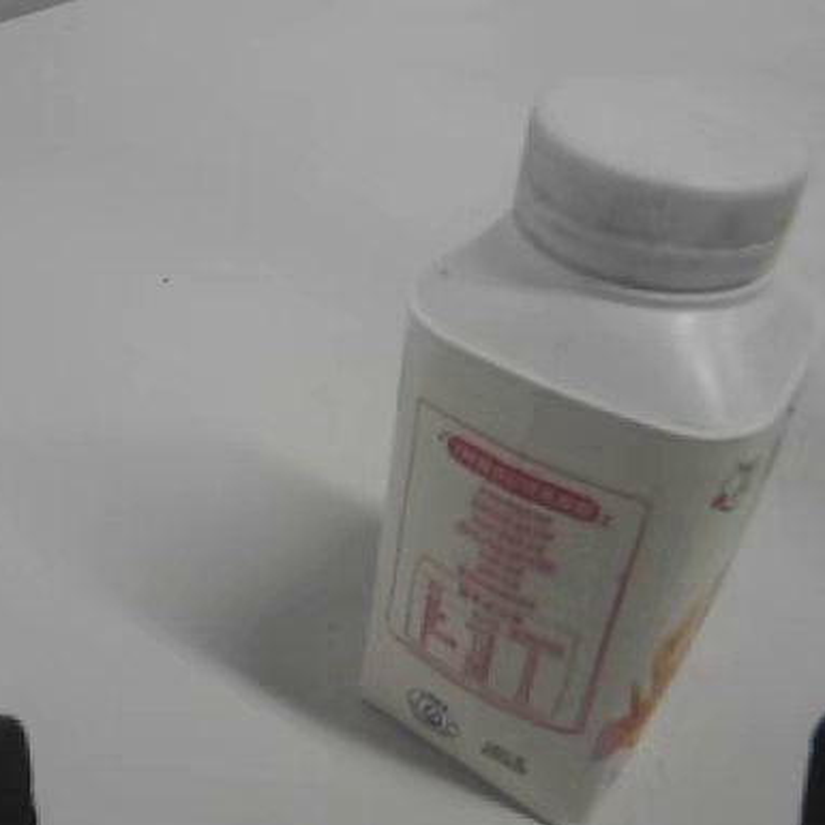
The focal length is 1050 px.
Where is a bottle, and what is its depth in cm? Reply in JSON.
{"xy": [579, 558], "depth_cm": 15.9}
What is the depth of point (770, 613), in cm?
24.4
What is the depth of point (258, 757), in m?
0.199
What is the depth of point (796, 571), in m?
0.256
